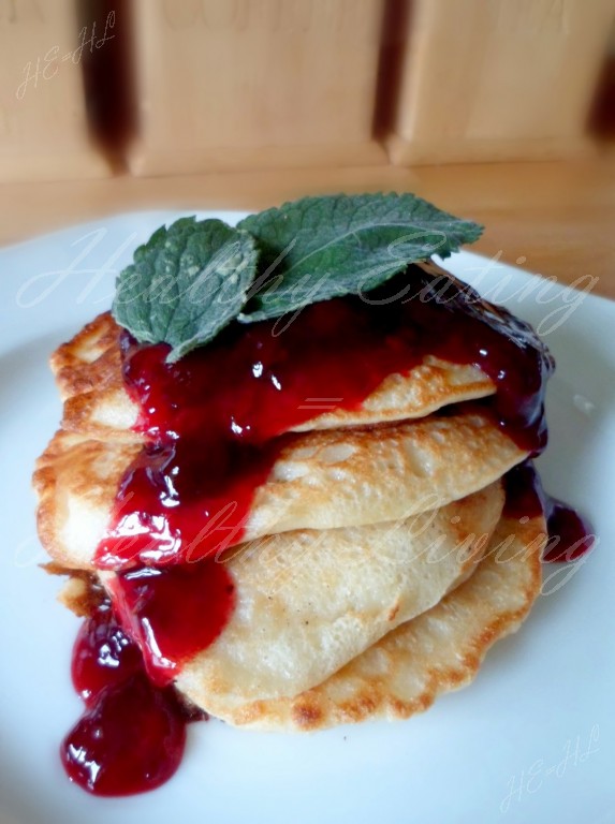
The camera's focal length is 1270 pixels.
End to end, the mint sprig seen at (276, 262) spans about 7.1 cm.
The distance between the lens and the stack of pancakes is 23.3 cm.
The maximum extent of the golden brown pancake seen at (295, 480) is roughly 8.9 cm.
From where the picture was taken, the golden brown pancake seen at (295, 480) is about 22.8 cm away.
